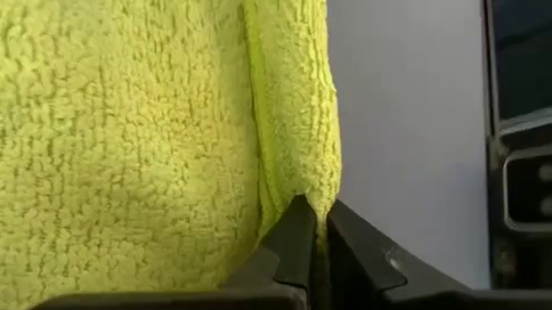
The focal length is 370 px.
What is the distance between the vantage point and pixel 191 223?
0.356ft

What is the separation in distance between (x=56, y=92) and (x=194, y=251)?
0.06 meters

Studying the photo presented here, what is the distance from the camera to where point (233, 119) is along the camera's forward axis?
121mm

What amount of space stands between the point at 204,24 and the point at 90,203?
6.5 centimetres

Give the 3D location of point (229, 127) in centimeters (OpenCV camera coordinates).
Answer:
(-1.5, -0.9, 12.1)

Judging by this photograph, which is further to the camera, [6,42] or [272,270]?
[6,42]

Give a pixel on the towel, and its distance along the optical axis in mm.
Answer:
(306, 186), 102 mm

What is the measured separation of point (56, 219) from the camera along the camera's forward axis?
3.66 inches

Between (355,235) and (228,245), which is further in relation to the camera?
(228,245)

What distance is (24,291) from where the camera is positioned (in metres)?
0.09

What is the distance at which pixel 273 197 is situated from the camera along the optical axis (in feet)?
0.38

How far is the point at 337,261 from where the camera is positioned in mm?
82

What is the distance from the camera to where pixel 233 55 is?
0.407ft

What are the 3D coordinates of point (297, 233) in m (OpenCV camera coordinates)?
(0.005, 0.017, 0.081)

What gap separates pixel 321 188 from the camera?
0.330ft

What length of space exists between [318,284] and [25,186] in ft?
0.25

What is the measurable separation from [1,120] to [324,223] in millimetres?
81

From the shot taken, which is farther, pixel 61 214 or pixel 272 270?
pixel 61 214
